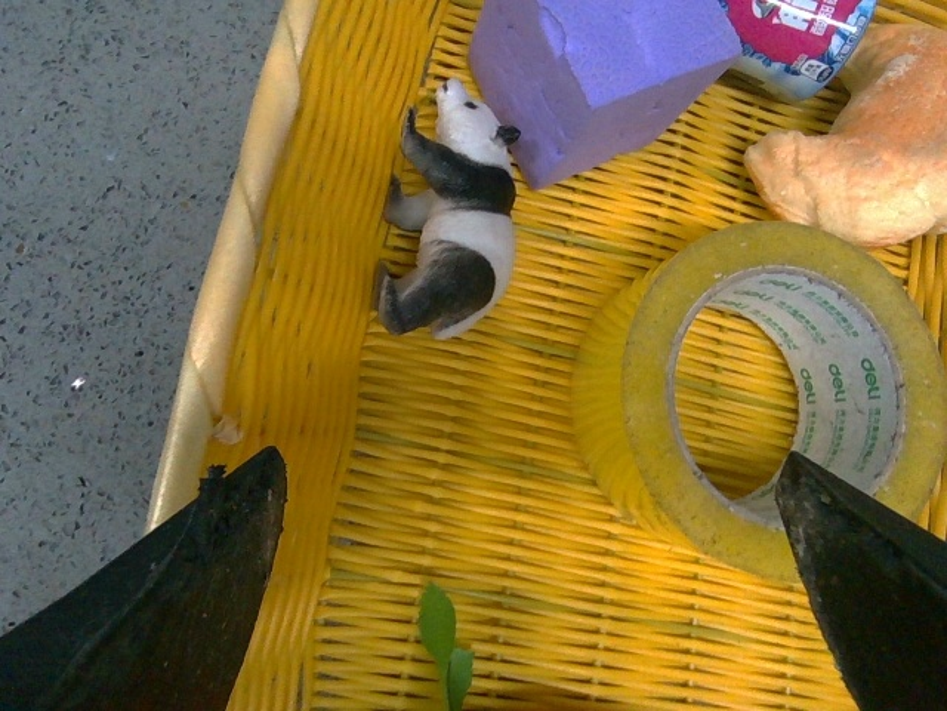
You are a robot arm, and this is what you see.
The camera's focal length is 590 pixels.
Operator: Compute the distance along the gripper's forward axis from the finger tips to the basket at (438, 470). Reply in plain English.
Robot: Still 80 millimetres.
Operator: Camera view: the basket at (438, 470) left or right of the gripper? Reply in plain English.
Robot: It's left for the basket at (438, 470).
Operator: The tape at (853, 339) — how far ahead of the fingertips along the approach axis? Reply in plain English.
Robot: Around 96 millimetres to go.
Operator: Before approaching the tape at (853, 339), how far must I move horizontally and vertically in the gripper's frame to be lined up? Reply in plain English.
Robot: It's 118 millimetres right and 25 millimetres down.
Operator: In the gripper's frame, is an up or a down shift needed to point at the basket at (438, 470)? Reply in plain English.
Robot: Move down.
